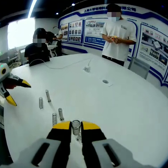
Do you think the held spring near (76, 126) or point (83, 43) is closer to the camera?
For the held spring near (76, 126) versus point (83, 43), closer to the camera is the held spring near (76, 126).

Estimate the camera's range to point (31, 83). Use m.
Point (31, 83) lies at roughly 0.370 m from the camera.

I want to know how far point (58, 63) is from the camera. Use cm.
The range from the camera to point (58, 63) is 66.4 cm.

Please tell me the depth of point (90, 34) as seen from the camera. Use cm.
The estimated depth of point (90, 34) from the camera is 229.4 cm.

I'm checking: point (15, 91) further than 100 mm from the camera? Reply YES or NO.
YES.

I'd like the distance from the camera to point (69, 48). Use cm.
Along the camera's viewing axis, point (69, 48) is 354.3 cm out.

